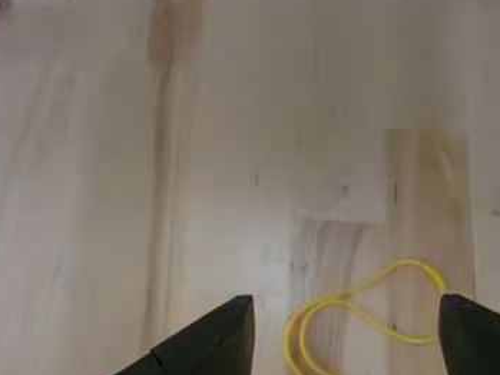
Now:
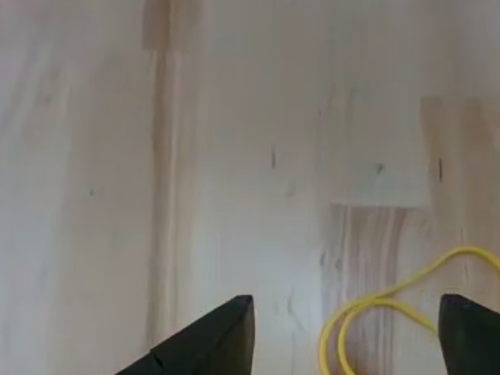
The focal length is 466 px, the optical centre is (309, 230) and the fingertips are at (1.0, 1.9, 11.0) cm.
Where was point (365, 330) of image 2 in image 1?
[322, 324]
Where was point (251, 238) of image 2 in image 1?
[234, 242]
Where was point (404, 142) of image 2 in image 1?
[368, 166]
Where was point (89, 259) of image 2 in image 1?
[97, 254]
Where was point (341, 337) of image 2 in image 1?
[302, 329]
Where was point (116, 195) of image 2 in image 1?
[121, 197]
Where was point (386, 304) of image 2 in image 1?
[340, 303]
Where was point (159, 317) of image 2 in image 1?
[155, 305]
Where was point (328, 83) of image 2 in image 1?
[308, 107]
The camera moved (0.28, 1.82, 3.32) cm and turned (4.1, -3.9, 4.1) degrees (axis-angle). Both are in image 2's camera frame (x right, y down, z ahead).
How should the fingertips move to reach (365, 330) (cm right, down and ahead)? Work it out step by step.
In image 1: (322, 324)
Lens distortion: small
Corrected for the turn = (322, 324) rotated by (-4.1, 3.9, -4.1) degrees = (362, 357)
Disparity in y = 357 − 330 = 27 px
Pixels from centre = 357 − 230 = 127 px
Depth = (focal length × move down − pixels from centre × move ahead) / disparity = (466 × 1.82 − 127 × 3.32) / 27 = (848.12 − 421.64) / 27 = 426.48 / 27 = 15.8 cm
Right of the camera = (x − centre x) × depth / focal length = (365 − 309) × 15.8 / 466 = 1.9 cm
Down from the camera = (y − centre y) × depth / focal length = (330 − 230) × 15.8 / 466 = 3.4 cm
From the fingertips = (right, down, depth) − fingertips = (1.9, 3.4, 15.8) − (1.0, 1.9, 11.0) = (0.9, 1.5, 4.8) cm
Would closing now pinch that exact spot? no
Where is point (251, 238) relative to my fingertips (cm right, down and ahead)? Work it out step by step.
In image 1: (234, 242)
Lens distortion: small
Corrected for the turn = (234, 242) rotated by (-4.1, 3.9, -4.1) degrees = (268, 279)
Disparity in y = 279 − 238 = 41 px
Pixels from centre = 279 − 230 = 49 px
Depth = (focal length × move down − pixels from centre × move ahead) / disparity = (466 × 1.82 − 49 × 3.32) / 41 = (848.12 − 162.68) / 41 = 685.44 / 41 = 16.7 cm
Right of the camera = (x − centre x) × depth / focal length = (251 − 309) × 16.7 / 466 = -2.1 cm
Down from the camera = (y − centre y) × depth / focal length = (238 − 230) × 16.7 / 466 = 0.3 cm
From the fingertips = (right, down, depth) − fingertips = (-2.1, 0.3, 16.7) − (1.0, 1.9, 11.0) = (-3.1, -1.6, 5.7) cm
Would closing now pinch that exact spot? no
